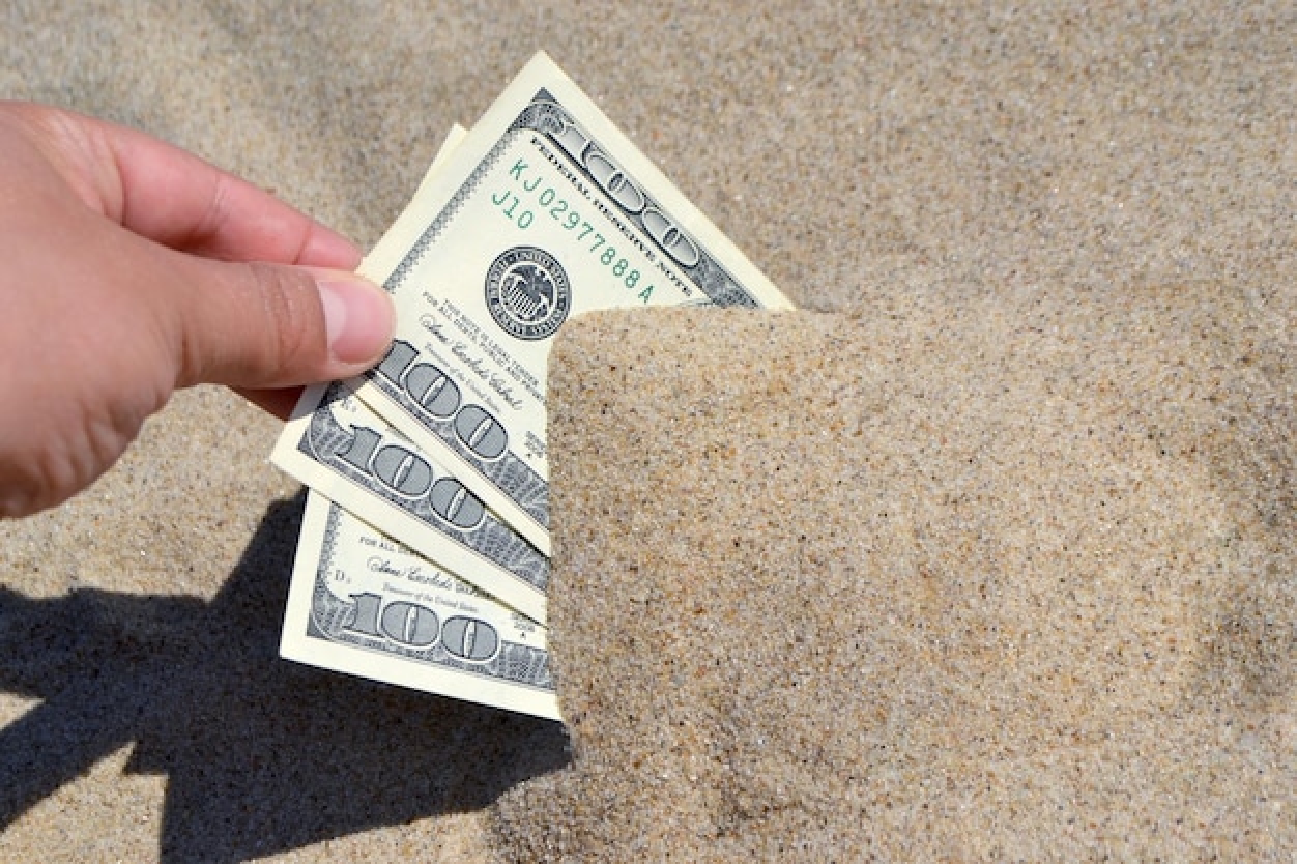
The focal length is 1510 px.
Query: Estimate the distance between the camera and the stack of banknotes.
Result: 0.263 metres
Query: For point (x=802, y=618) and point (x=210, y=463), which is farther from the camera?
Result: point (x=210, y=463)
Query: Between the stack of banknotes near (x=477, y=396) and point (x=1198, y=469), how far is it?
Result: 0.122 metres
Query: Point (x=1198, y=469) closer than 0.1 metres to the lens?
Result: no
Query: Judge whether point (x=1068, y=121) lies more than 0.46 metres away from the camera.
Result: no
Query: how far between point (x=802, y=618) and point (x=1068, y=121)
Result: 0.109 metres
